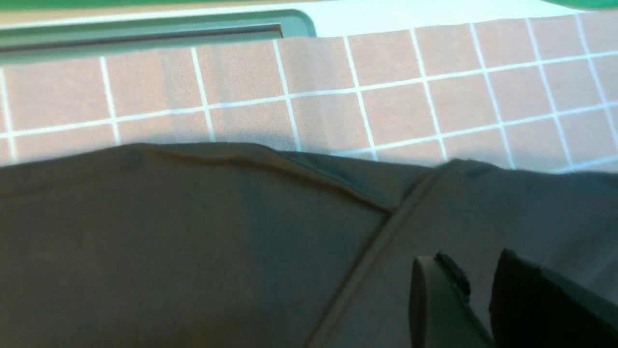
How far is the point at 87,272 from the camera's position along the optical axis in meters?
0.211

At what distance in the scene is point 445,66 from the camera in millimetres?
290

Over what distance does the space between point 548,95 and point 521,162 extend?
0.057 metres

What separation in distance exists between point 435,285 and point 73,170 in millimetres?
191

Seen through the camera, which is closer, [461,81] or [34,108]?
[34,108]

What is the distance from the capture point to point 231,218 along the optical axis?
23.2cm

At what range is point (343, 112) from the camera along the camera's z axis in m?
0.265

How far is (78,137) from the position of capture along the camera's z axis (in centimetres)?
22.4

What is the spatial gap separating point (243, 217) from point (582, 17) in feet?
0.978

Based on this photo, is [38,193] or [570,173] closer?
[38,193]

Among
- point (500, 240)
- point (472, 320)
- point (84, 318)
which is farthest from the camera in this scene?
point (500, 240)

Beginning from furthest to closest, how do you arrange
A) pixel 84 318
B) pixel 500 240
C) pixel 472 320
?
pixel 500 240 > pixel 84 318 > pixel 472 320

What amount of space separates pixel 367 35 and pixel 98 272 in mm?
206

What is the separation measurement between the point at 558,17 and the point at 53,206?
355 mm

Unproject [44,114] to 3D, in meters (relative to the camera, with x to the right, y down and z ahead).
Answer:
(-0.134, -0.033, 0.221)

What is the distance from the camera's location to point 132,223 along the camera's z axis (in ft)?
0.718

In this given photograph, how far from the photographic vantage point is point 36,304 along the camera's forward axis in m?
0.203

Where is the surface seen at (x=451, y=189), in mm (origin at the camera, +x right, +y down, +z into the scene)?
(88, 6, 271)

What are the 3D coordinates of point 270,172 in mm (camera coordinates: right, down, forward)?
(-22, -4, 243)

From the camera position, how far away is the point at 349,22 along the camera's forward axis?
0.907ft

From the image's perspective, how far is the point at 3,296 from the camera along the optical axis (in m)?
0.201

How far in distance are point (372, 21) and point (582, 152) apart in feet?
0.568
